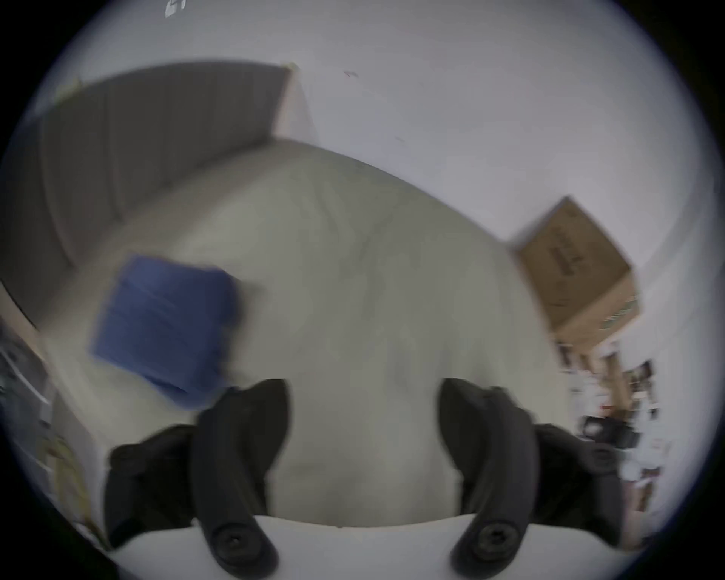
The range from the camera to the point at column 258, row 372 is 233 mm.
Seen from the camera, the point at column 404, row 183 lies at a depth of 930 mm.
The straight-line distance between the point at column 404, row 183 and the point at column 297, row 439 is 1037 mm.
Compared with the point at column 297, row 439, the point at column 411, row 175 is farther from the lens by 724 mm.
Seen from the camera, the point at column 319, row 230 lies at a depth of 438 mm.
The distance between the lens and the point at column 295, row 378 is 252 mm.
